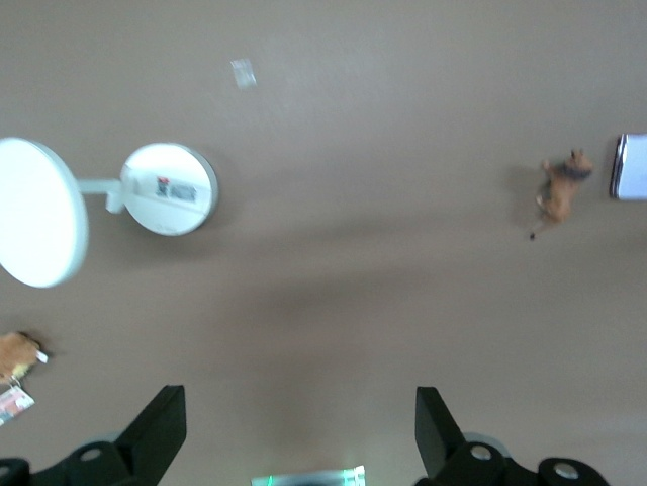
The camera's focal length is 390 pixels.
When you look at this photo, can you tell me which of the two, the point at [325, 139] or the point at [481, 388], is positioned farther away from the camera that took it?
The point at [481, 388].
When you look at this photo, can you tell me which of the two, the point at [112, 195] or the brown plush located at [15, 352], is positioned farther away from the camera that took it?
The brown plush located at [15, 352].
I'd like the distance from the camera to the lion statue located at [558, 186].
~53.2 centimeters.
Estimate how far from the lens the point at [29, 378] is.
~60.6 centimeters.
Quick one: depth of the point at [37, 115]?
~51.0 centimeters.
In this picture, how far from the camera is the point at [100, 289]?
~57.2 centimeters.
Checking: how far is the point at [481, 187] from my camera right now?
~55.4 centimeters.
In the actual world, the lion statue located at [558, 186] is how far from the brown plush located at [15, 352]?
~80.1 centimeters.
